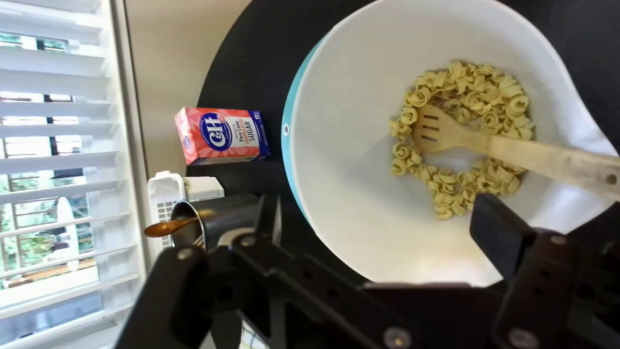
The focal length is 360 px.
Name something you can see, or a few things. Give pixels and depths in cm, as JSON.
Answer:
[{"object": "slotted wooden spatula", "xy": [537, 156], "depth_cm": 29.4}]

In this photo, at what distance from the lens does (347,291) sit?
86mm

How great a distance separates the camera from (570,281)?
89mm

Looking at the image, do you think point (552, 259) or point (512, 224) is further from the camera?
point (512, 224)

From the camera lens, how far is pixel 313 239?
652 mm

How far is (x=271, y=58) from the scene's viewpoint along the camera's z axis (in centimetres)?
70.1

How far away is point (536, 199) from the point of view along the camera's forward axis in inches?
13.40

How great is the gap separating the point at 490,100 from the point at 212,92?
2.183 ft

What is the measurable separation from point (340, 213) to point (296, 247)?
277 mm

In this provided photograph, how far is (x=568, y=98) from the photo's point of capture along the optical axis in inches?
10.45

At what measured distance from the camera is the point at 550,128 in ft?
1.04

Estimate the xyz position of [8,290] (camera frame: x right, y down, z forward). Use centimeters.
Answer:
(-76.5, 29.0, 89.5)

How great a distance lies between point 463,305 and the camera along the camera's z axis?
8.9 centimetres

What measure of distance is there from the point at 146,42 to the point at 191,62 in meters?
0.15

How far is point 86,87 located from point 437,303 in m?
1.11

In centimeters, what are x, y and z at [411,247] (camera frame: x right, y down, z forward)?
(11.3, 8.2, 40.6)

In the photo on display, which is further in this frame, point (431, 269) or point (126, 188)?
point (126, 188)

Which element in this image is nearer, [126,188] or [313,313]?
[313,313]
